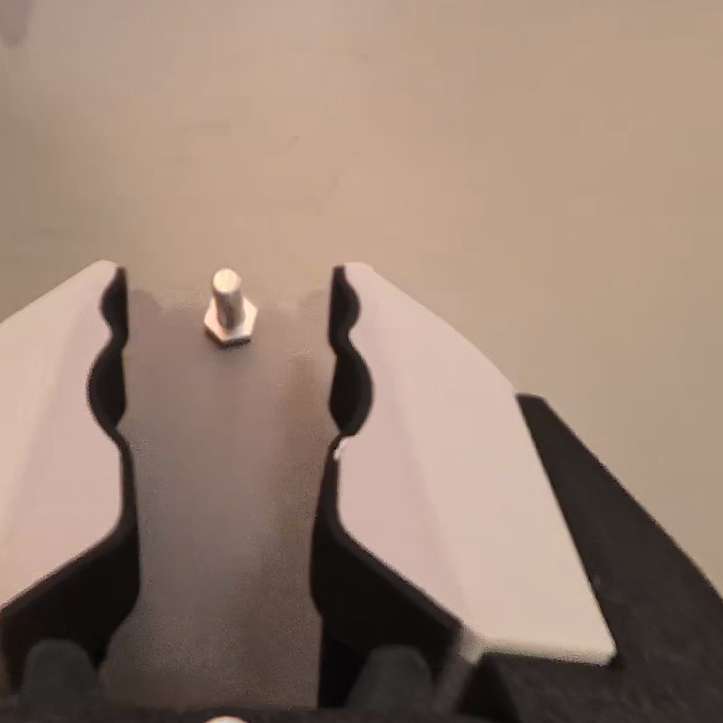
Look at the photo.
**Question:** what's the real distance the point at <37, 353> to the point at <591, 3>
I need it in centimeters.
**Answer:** 21.9 centimeters

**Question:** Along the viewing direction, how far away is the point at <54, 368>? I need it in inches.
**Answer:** 3.5 inches

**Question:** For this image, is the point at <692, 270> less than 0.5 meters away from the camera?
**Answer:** yes

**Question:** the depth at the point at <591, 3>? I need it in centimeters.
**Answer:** 22.7 centimeters

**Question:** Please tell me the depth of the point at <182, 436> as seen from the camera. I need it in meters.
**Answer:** 0.171 meters

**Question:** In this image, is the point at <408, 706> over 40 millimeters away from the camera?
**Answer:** yes

